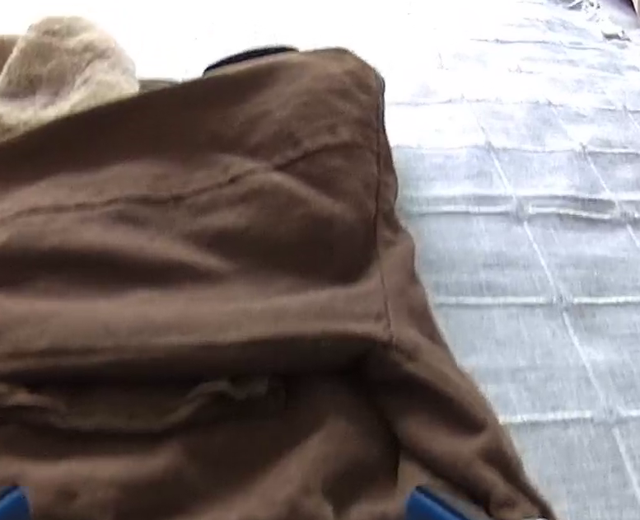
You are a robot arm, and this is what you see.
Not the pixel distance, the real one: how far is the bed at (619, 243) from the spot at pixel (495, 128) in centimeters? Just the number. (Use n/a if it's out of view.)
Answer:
12.8
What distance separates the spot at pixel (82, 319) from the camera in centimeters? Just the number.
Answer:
22.9
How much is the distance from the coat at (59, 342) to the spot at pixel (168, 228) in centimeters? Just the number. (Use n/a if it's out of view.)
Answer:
8.4
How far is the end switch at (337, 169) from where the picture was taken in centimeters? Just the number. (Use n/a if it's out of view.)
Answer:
n/a
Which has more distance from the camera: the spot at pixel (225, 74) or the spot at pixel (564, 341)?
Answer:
spot at pixel (225, 74)
